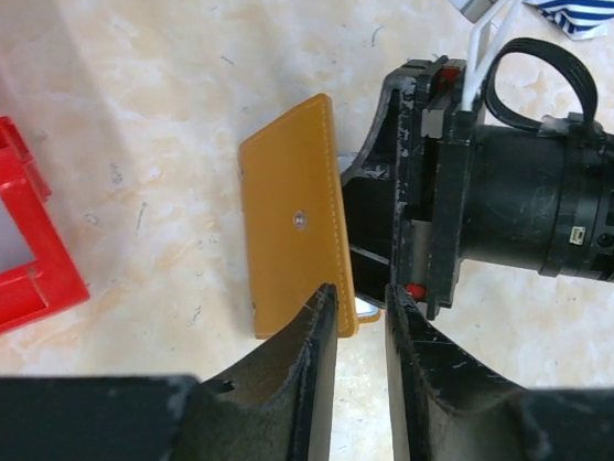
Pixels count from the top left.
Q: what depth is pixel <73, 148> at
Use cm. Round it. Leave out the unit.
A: 25
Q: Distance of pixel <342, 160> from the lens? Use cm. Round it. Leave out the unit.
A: 29
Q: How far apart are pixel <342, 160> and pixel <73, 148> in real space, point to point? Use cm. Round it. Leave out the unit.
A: 14
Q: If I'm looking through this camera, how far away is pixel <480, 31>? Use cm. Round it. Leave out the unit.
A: 15
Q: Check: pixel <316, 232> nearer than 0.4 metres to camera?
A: yes
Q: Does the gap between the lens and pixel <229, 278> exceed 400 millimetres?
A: no
